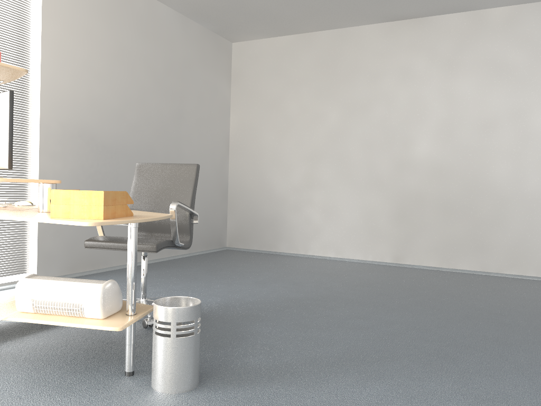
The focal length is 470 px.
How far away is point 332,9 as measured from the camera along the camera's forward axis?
542cm

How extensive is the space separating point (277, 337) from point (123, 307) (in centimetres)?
96

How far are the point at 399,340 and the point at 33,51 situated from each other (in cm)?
378

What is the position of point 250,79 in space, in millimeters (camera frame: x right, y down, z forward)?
(-289, -1759, 6652)

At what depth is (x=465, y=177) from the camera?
17.7 feet

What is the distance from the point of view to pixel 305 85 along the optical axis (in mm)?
6275

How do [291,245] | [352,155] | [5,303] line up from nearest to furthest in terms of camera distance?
[5,303]
[352,155]
[291,245]

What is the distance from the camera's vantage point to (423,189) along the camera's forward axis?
18.4 feet

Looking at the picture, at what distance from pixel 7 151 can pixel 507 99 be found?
4961 millimetres

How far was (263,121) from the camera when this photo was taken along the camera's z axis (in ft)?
21.5

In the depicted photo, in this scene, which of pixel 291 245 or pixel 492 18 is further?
pixel 291 245

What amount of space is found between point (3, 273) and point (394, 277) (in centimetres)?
368

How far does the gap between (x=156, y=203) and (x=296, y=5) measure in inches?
127

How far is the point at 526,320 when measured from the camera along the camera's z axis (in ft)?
11.0

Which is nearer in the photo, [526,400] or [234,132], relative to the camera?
[526,400]

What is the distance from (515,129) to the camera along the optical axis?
516cm

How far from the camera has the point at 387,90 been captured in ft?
19.0

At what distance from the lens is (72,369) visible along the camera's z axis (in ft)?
7.25

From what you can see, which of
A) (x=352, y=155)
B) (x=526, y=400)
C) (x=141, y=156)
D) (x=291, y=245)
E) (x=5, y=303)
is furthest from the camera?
(x=291, y=245)

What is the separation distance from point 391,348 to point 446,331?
1.94ft

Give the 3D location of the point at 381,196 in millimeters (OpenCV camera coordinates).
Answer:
(1383, -76, 5826)

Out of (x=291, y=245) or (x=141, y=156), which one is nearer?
(x=141, y=156)

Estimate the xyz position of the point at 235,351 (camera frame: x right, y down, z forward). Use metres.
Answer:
(-0.19, 0.80, 2.53)
